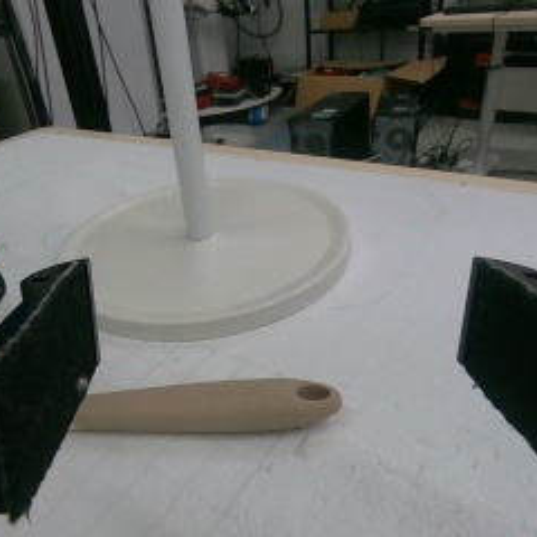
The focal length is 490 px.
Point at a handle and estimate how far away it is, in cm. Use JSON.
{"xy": [256, 406], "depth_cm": 20.2}
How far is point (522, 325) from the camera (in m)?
0.081
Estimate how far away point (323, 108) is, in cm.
179.8
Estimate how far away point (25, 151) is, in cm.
63.9
